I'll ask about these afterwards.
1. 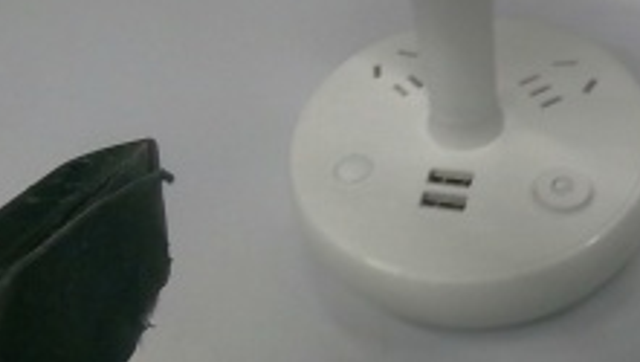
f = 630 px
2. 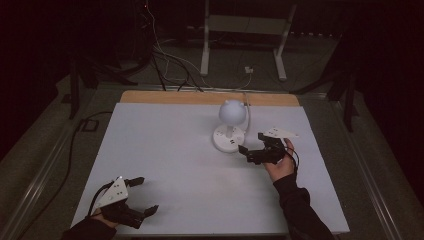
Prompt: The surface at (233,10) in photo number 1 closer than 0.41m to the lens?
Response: Yes

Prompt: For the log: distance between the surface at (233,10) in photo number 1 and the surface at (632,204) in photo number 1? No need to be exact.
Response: ~0.23m

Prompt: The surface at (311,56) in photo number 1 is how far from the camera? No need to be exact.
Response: ~0.28m

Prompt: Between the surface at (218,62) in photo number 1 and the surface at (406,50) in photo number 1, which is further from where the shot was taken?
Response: The surface at (218,62) in photo number 1

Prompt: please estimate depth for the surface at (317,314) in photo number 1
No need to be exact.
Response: ~0.20m

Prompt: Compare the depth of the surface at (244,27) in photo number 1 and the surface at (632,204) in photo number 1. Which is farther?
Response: The surface at (244,27) in photo number 1

